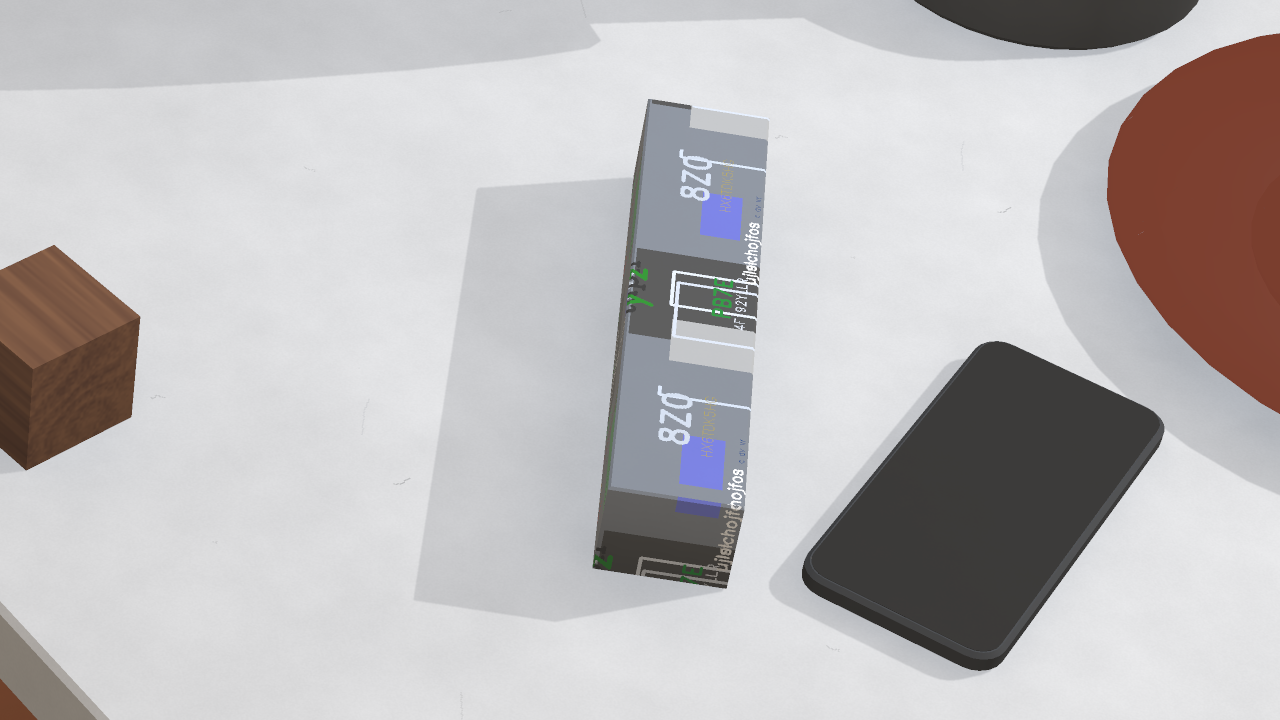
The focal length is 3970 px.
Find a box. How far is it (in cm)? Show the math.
Position in the image: (685, 348)
Edge pixels: (617, 336), (754, 350)
Size in pixels = sqrt((754 - 617)**2 + (350 - 336)**2) = 138 px
Physical size ~ 4.5 cm
Depth = focal length * physical size / size in pixels = 3970 * 4.5 / 138 = 129.5 cm
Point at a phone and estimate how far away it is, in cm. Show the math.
Position in the image: (984, 505)
Edge pixels: (899, 441), (1071, 566)
Size in pixels = sqrt((1071 - 899)**2 + (566 - 441)**2) = 213 px
Physical size ~ 7.3 cm
Depth = focal length * physical size / size in pixels = 3970 * 7.3 / 213 = 136.1 cm
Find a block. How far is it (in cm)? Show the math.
Position in the image: (61, 357)
Edge pixels: (70, 258), (70, 447)
Size in pixels = 447 - 258 = 189 px
Physical size ~ 6.0 cm
Depth = focal length * physical size / size in pixels = 3970 * 6.0 / 189 = 126.0 cm
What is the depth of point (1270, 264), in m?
1.418
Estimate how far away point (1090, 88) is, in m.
1.489
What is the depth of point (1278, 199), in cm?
144.8
